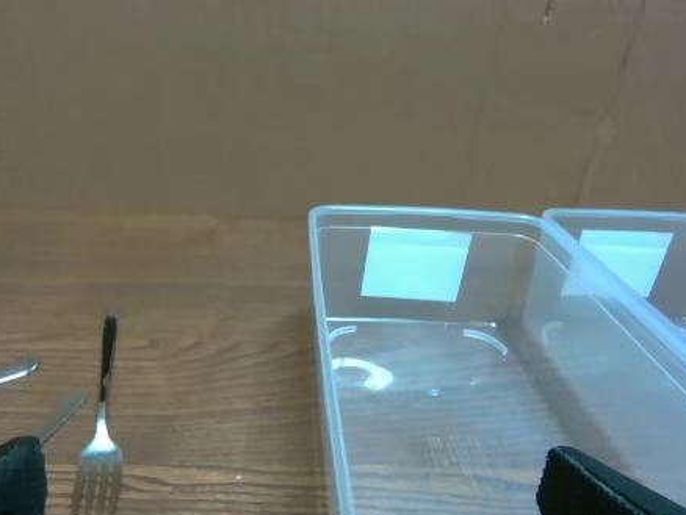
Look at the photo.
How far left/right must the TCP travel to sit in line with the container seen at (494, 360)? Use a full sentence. The lateral shift required before the jaws line up with the container seen at (494, 360) is 15.4 centimetres right.
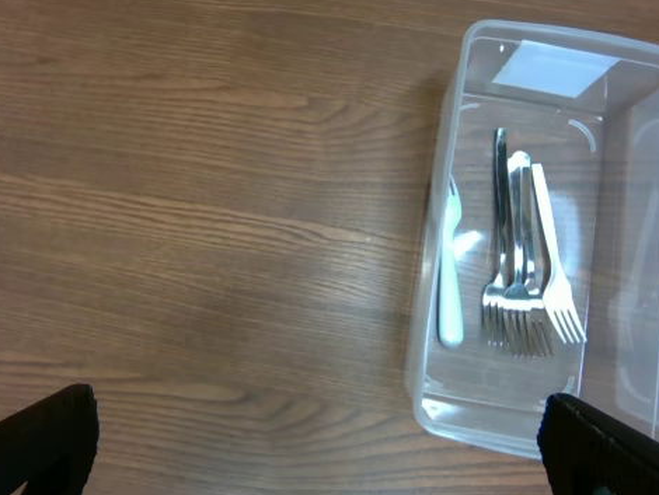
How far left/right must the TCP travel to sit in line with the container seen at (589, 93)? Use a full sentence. The lateral shift required before the jaws line up with the container seen at (589, 93) is 24.5 centimetres right.
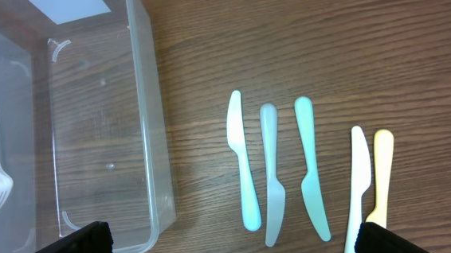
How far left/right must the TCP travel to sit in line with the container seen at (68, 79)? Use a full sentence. The lateral shift required before the jaws line up with the container seen at (68, 79) is 23.6 centimetres left.
